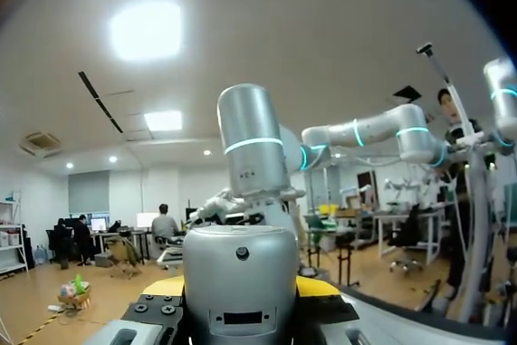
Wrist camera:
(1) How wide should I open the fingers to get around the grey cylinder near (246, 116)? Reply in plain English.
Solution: The real width of the grey cylinder near (246, 116) is roughly 9.0 cm.
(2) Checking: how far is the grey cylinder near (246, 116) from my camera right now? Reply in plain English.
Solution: The estimated depth of the grey cylinder near (246, 116) from the camera is 27.2 cm.
